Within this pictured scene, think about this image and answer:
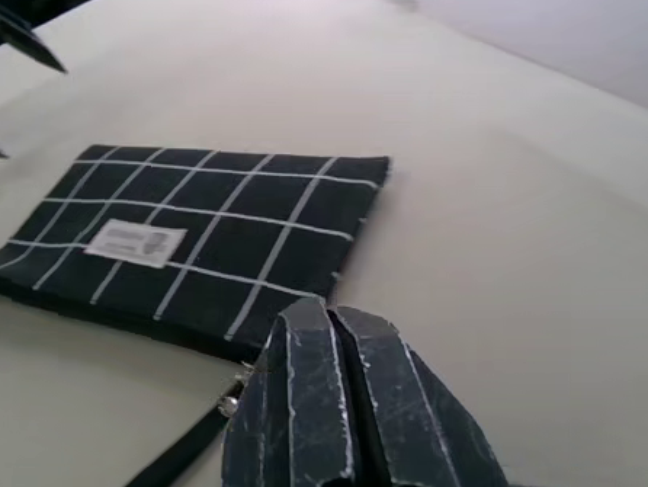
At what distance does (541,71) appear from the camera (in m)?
0.310

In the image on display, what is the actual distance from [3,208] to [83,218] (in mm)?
97

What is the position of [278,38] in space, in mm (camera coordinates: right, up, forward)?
(-34, 150, 423)

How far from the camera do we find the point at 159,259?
0.261 meters

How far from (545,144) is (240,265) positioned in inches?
5.89

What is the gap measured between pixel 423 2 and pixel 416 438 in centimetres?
38.9

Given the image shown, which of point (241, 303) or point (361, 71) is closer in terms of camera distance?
point (241, 303)

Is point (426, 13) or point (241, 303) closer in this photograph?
point (241, 303)

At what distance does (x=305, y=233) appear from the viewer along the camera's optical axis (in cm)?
25.0

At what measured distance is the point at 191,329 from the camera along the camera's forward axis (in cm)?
22.8

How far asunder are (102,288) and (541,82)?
0.242 metres

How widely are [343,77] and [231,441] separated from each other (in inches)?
12.50

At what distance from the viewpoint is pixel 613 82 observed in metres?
0.291

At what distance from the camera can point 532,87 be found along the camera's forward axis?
303 millimetres

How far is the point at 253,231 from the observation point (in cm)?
25.8

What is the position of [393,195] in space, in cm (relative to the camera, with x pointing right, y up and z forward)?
(3.1, 2.2, 26.6)

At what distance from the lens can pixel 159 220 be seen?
0.928 feet

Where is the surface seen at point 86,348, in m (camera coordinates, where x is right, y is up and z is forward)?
(-0.108, -0.047, 0.252)

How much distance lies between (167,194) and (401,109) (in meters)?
0.133

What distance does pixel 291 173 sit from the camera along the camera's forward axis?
0.284 metres
